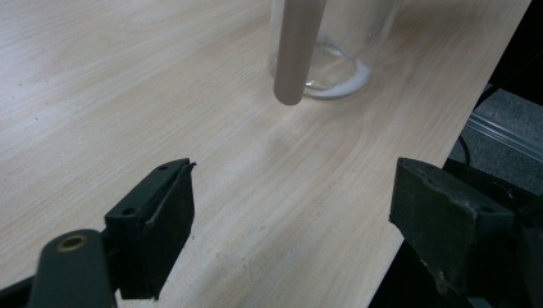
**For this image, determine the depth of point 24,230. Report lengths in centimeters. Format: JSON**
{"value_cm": 13}

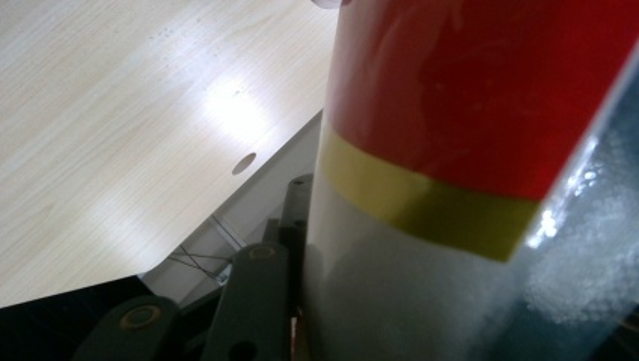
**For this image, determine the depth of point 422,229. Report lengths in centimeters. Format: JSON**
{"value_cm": 6}

